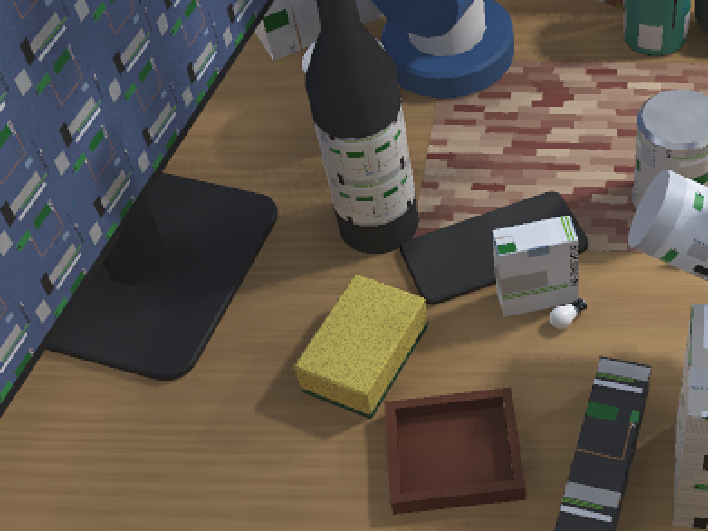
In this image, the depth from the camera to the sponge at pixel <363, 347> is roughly 1.003m.
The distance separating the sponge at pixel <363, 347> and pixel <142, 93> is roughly 0.288m.
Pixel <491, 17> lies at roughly 1.247m from the camera.
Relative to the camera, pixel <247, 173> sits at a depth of 1.204m.
